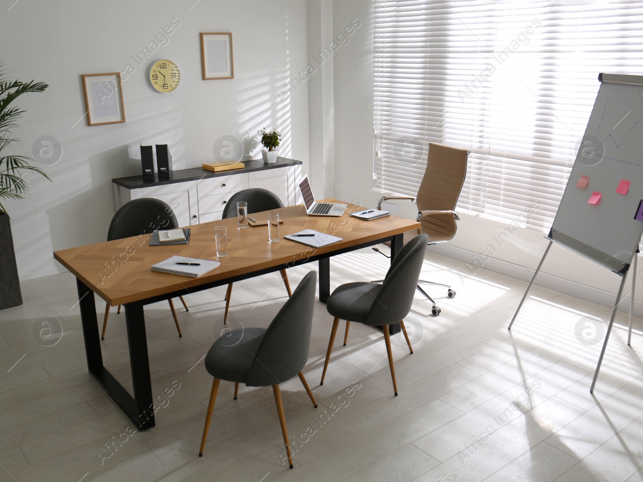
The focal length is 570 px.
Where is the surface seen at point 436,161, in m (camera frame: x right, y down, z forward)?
(0.98, -0.67, 4.87)

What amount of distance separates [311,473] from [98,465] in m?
1.03

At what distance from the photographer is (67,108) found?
198 inches

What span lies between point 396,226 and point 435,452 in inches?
62.0

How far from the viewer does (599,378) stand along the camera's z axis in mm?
3493

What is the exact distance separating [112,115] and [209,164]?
1021mm

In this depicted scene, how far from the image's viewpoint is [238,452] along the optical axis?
2828mm

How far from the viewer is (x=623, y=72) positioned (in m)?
4.15

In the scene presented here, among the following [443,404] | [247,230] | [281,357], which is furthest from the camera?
[247,230]

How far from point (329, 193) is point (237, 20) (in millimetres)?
2245

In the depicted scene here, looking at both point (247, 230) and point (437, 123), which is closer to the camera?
point (247, 230)

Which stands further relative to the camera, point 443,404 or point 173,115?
point 173,115

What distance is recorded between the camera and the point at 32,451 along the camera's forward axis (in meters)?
2.85

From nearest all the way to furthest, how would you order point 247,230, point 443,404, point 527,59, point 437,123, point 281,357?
1. point 281,357
2. point 443,404
3. point 247,230
4. point 527,59
5. point 437,123

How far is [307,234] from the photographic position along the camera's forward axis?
3677 millimetres

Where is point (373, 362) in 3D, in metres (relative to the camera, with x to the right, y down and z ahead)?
(0.33, 0.78, 3.68)

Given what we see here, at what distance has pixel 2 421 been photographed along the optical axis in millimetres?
3099

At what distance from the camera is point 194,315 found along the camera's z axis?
14.3ft

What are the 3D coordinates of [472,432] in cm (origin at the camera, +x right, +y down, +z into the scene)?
(78, 99, 297)

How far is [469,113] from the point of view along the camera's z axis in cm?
526

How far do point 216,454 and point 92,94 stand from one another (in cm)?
365

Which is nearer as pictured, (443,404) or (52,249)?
(443,404)

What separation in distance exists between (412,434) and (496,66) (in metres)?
3.36
